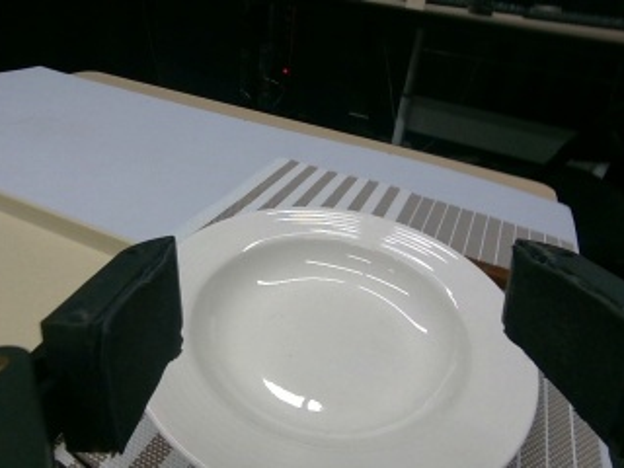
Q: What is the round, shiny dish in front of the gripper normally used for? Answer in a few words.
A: Serving food
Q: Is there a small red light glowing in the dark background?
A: Yes, a small red light is visible in the background.
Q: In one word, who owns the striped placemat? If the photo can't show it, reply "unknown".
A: Unknown
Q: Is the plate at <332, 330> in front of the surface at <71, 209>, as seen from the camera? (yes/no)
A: Yes.
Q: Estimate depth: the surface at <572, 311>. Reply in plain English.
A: Approximately 77 mm.
